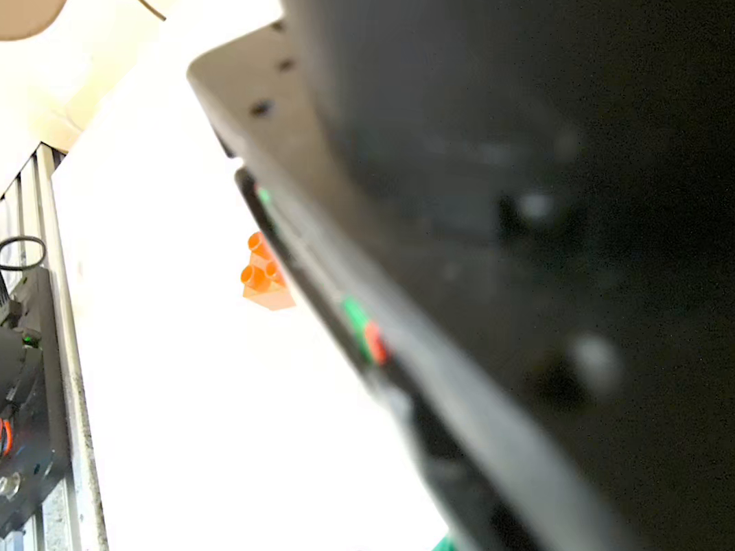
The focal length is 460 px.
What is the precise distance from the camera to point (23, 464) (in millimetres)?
292

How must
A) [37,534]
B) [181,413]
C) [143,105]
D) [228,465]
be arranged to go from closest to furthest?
[228,465] < [181,413] < [37,534] < [143,105]

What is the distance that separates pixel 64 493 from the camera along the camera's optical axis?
0.890 feet

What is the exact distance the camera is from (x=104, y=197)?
407 mm

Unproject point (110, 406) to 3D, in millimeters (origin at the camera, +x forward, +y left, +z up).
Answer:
(281, 149, -73)

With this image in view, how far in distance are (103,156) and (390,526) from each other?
16.72 inches

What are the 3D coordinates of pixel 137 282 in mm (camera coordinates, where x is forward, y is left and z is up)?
(318, 149, -6)

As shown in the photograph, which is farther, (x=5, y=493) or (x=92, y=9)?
(x=92, y=9)

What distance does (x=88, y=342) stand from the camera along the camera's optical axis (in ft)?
1.075

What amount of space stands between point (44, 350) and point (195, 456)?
18.4cm

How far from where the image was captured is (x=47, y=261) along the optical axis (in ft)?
1.392

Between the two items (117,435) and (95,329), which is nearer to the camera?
(117,435)

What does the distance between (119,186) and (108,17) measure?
235 mm

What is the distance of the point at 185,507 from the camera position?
0.213 meters

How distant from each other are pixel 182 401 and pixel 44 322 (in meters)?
0.185

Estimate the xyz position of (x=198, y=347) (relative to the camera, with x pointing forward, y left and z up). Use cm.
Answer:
(25.3, 8.8, -3.7)

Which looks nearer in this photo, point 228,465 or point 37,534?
point 228,465

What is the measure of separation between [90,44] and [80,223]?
0.226 metres

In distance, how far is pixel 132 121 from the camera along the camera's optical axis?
1.468 ft

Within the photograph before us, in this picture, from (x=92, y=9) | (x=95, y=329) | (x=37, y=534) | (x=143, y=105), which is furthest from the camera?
(x=92, y=9)

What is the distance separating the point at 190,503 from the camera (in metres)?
0.212

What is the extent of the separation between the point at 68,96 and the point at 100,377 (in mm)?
381

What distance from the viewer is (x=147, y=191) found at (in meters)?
0.364
